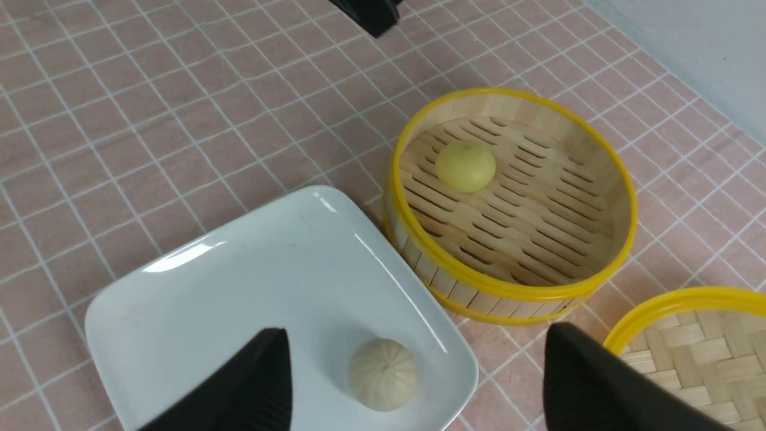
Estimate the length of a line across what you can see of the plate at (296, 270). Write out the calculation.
Physical size: about 27.7 cm
Edges: (88, 308), (441, 308)
Apparent size = 441 - 88 = 353 px
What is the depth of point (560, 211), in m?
0.52
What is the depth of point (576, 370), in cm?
9.9
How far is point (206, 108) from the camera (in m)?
0.56
